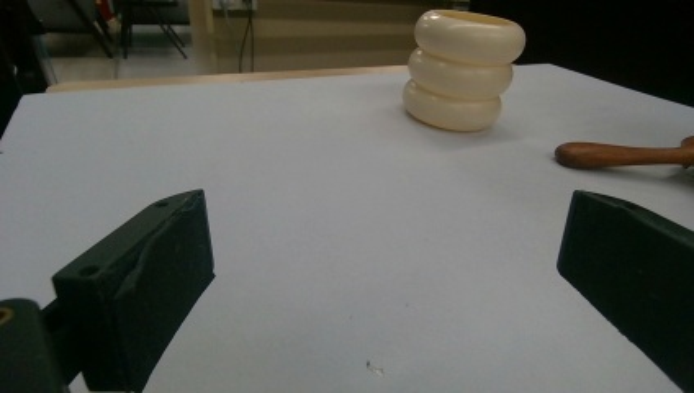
Q1. Give me the range from the camera to the spot at (630, 356).
A1. around 15.9cm

Q2. What distance separates the cup at (465, 69) from the camera?
A2. around 32.3cm

Q3. What distance separates the spot at (239, 287) from the camera?
A3. around 16.8cm

Q4. What's the camera's distance to the spot at (311, 192)?
A4. around 24.0cm

